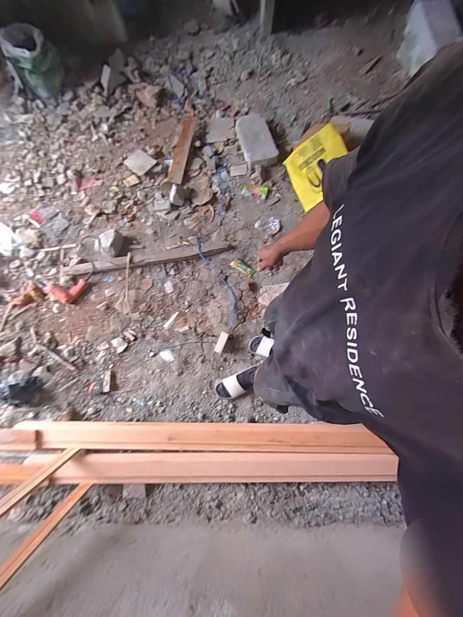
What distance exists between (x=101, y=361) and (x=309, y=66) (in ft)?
8.335

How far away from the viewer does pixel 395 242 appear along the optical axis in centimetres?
20.4

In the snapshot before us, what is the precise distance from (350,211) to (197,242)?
128.5 cm

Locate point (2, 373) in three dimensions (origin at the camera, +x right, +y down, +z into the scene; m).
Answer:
(-1.199, 0.339, 1.259)

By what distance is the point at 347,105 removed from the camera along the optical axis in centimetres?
169.3

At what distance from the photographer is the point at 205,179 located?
160.2 cm

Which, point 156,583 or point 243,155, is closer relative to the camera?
point 156,583

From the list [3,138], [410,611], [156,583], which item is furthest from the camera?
[3,138]

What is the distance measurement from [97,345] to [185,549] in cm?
100.0

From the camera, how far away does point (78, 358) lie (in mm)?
1305

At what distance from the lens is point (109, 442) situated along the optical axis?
3.736ft

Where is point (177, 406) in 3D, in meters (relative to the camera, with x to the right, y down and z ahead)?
(-0.279, 0.504, 1.236)

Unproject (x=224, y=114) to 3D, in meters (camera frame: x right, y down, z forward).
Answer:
(-0.052, -1.394, 1.723)

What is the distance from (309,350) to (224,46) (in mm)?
2617

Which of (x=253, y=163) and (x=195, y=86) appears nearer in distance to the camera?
(x=253, y=163)

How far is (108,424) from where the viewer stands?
1160 millimetres

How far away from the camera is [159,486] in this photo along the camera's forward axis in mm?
1124

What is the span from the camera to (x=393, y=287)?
20.7 centimetres

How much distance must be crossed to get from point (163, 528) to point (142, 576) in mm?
225

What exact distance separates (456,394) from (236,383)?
43.08 inches

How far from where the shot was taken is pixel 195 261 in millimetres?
1452

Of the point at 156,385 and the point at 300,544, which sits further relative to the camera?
the point at 156,385

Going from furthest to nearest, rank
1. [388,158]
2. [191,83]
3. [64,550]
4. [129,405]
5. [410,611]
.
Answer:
[191,83] → [129,405] → [64,550] → [410,611] → [388,158]
